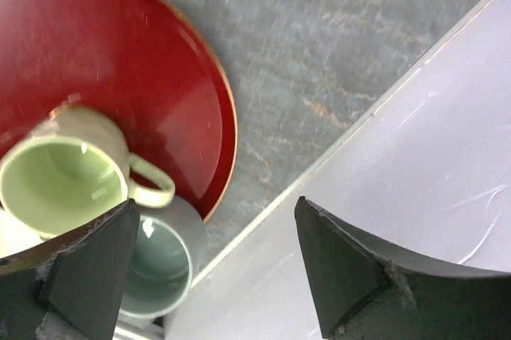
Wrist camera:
Q1. What is the distance that the fingertips are from the red tray at (x=19, y=57)? Measure in millimeters. Answer in JSON.
A1. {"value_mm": 231}

Q2. which way to nudge the arm for the grey-blue cup at (x=167, y=258), left or right
Answer in JSON.
A2. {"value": "left"}

